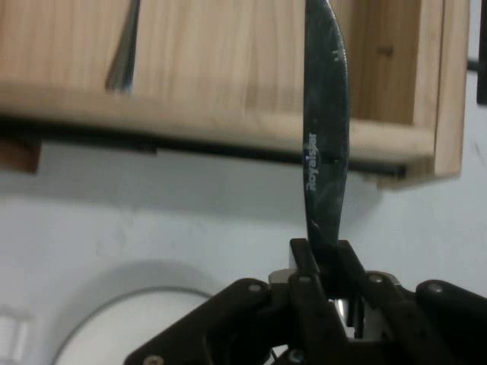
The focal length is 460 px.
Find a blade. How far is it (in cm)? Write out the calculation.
Location: (327, 110)
Edge pixels: (304, 131), (348, 132)
Apparent span = sqrt((348 - 304)**2 + (132 - 131)**2) = 44 px
True span ~ 1.6 cm
Depth = focal length * true span / apparent span = 460 * 1.6 / 44 = 16.7 cm
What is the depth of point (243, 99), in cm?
38.2
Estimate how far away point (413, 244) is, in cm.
37.6
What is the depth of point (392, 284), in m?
0.135
